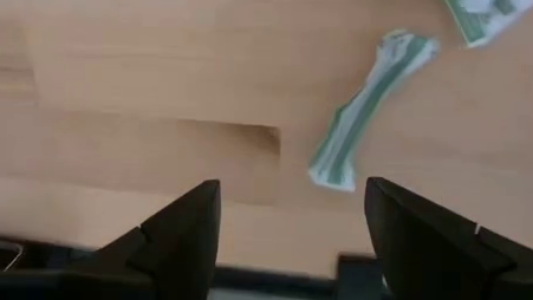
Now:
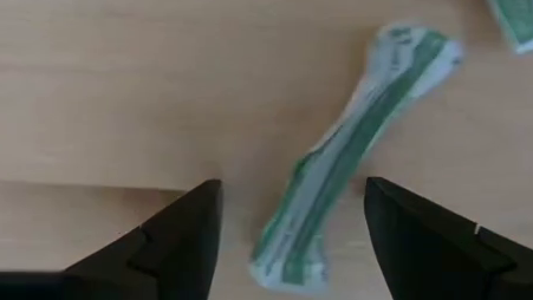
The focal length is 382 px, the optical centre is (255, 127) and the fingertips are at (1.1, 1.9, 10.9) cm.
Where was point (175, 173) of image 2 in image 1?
[268, 116]
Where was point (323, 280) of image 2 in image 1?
[353, 183]
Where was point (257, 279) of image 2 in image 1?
[312, 178]
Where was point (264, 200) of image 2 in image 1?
[317, 131]
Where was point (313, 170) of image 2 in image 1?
[346, 115]
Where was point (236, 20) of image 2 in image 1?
[302, 31]
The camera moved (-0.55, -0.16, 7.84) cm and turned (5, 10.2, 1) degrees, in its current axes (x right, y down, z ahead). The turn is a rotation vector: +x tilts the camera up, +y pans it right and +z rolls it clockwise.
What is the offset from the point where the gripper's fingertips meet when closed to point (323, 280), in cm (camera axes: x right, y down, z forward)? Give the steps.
Match in image 1: (353, 183)
Lens distortion: small
Corrected for the turn = (353, 183) rotated by (-5, -10.2, -1) degrees = (285, 214)
Disparity in y = 214 - 280 = -66 px
Pixels from centre = 214 - 127 = 87 px
Depth = (focal length × move down - pixels from centre × move ahead) / disparity = (382 × (-0.16) - 87 × 7.84) / (-66) = (-61.12 - 682.08) / (-66) = -743.2 / (-66) = 11.3 cm
Right of the camera = (x - centre x) × depth / focal length = (323 - 255) × 11.3 / 382 = 2.0 cm
Down from the camera = (y - centre y) × depth / focal length = (280 - 127) × 11.3 / 382 = 4.5 cm
Offset = (right, down, depth) - fingertips = (2.0, 4.5, 11.3) - (1.1, 1.9, 10.9) = (0.9, 2.6, 0.4) cm
Is that point where the fingertips would close? no
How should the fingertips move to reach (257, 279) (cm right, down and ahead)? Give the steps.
Match in image 1: (312, 178)
Lens distortion: small
Corrected for the turn = (312, 178) rotated by (-5, -10.2, -1) degrees = (245, 211)
Disparity in y = 211 - 279 = -68 px
Pixels from centre = 211 - 127 = 84 px
Depth = (focal length × move down - pixels from centre × move ahead) / disparity = (382 × (-0.16) - 84 × 7.84) / (-68) = (-61.12 - 658.56) / (-68) = -719.68 / (-68) = 10.6 cm
Right of the camera = (x - centre x) × depth / focal length = (257 - 255) × 10.6 / 382 = 0.1 cm
Down from the camera = (y - centre y) × depth / focal length = (279 - 127) × 10.6 / 382 = 4.2 cm
Offset = (right, down, depth) - fingertips = (0.1, 4.2, 10.6) - (1.1, 1.9, 10.9) = (-1.0, 2.3, -0.3) cm
Is that point where the fingertips would close? no
